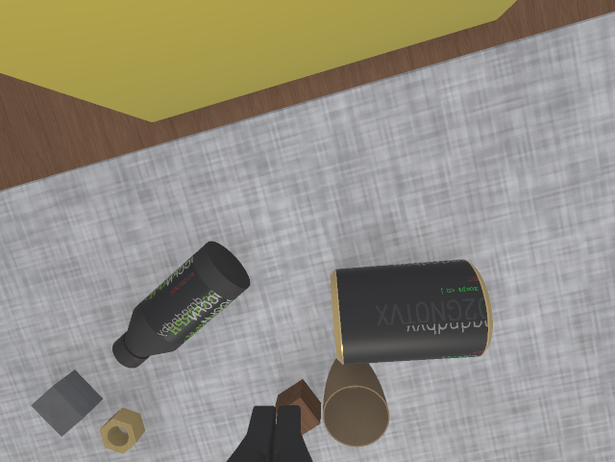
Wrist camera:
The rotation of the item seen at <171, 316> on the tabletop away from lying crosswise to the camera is 41 deg.
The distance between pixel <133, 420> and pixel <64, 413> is 5.8 centimeters.
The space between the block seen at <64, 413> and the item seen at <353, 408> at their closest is 22.0 centimeters.
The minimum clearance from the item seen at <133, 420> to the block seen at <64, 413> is 1.9 centimeters.
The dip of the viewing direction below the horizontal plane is 81 deg.
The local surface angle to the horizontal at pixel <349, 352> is 25 deg.
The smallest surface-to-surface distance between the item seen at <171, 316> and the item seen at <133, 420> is 6.6 centimeters.
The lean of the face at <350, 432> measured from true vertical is 2 deg.
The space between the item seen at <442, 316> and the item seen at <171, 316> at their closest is 6.9 centimeters.
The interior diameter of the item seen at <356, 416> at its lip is 4.7 centimeters.
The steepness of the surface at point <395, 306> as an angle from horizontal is 27 deg.
